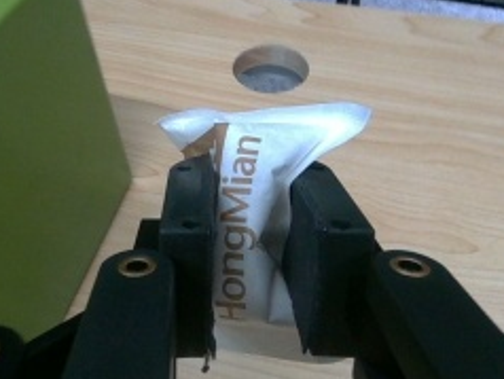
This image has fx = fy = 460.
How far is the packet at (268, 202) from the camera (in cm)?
9.2
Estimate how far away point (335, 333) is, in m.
0.079
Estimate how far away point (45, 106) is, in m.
0.162
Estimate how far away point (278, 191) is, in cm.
9.3
